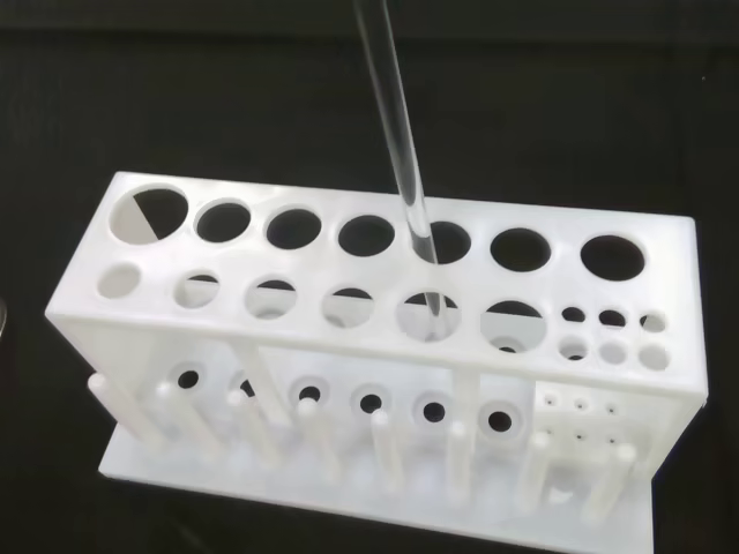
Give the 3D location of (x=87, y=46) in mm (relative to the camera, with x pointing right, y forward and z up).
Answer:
(-194, 485, 158)

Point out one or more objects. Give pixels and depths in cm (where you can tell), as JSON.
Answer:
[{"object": "white test tube rack", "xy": [381, 335], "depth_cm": 23.7}, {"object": "clear glass rod", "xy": [398, 162]}]

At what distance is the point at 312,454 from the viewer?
11.90 inches

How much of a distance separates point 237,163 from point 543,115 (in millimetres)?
179

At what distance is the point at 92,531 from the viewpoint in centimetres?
29.8

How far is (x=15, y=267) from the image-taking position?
1.251 feet

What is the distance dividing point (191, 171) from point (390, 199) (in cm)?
18.0

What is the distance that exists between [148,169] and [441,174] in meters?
0.171

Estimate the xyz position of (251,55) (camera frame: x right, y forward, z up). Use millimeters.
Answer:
(-80, 464, 146)

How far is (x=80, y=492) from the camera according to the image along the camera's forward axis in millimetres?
308

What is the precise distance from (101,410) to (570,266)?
22.1 centimetres

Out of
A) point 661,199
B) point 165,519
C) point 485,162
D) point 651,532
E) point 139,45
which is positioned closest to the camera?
point 651,532

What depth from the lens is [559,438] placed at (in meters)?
0.287

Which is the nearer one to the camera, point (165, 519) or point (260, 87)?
point (165, 519)

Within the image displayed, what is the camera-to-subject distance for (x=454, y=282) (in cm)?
24.7

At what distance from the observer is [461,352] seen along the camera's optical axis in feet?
0.755

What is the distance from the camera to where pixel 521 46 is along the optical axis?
0.446 metres
